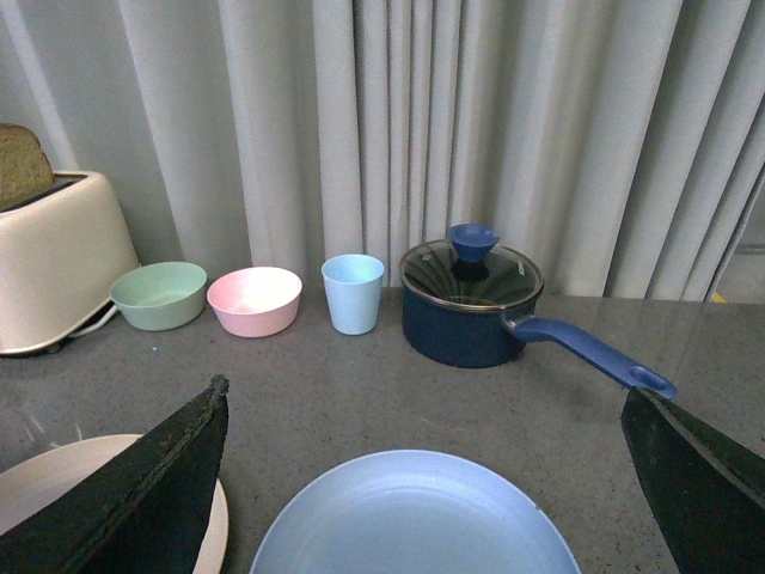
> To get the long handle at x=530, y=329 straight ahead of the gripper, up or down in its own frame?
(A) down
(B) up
A
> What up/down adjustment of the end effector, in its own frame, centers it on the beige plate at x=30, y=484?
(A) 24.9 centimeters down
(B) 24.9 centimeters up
A
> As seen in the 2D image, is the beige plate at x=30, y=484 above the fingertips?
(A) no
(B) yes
A
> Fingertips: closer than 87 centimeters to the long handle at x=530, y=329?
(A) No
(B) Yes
B
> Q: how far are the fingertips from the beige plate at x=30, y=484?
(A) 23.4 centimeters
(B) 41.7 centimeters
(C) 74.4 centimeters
B
